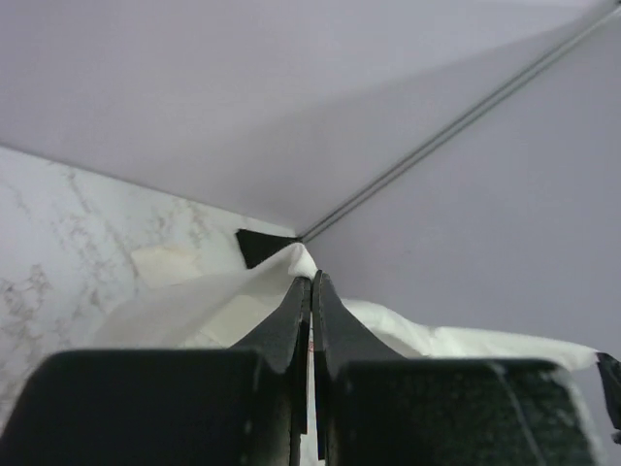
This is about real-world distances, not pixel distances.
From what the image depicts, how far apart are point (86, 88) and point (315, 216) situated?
67.9 cm

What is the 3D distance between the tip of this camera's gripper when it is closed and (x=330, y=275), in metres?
0.999

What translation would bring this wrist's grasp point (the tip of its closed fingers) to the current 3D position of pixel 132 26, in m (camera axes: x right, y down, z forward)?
(-0.266, -0.321, 0.398)

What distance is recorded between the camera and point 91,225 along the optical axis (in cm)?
68.0

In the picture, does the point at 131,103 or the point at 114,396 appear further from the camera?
the point at 131,103

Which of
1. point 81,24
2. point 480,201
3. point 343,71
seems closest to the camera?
point 81,24

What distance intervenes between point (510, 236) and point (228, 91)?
0.676m

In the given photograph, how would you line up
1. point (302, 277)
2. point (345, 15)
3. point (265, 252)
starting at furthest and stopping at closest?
point (265, 252)
point (345, 15)
point (302, 277)

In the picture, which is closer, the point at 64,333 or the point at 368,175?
the point at 64,333

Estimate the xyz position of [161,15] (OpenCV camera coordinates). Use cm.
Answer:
(-22.4, -31.9, 54.7)

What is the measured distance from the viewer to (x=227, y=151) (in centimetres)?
81.7

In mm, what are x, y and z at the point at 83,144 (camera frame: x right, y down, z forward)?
(-423, -165, 686)

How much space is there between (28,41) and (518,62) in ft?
3.071

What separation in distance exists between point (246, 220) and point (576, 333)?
796 millimetres

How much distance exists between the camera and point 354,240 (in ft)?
3.654

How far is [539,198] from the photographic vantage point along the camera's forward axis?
0.832 meters

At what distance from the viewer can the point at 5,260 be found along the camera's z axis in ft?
1.799

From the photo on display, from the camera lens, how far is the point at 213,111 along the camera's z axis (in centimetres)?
71.7

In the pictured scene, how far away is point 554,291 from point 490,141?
1.249 ft

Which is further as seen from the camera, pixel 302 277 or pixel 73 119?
pixel 73 119

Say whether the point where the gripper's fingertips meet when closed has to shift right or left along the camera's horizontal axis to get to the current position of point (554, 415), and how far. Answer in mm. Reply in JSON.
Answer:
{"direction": "right", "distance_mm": 21}

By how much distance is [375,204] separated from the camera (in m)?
1.094

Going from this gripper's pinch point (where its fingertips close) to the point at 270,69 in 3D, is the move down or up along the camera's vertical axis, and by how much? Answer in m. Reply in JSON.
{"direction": "up", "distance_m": 0.314}

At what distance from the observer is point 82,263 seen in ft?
2.070

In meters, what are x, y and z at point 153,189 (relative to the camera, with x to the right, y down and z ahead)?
(-0.360, -0.099, 0.841)

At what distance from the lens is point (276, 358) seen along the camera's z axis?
0.233ft

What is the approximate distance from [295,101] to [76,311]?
53.6cm
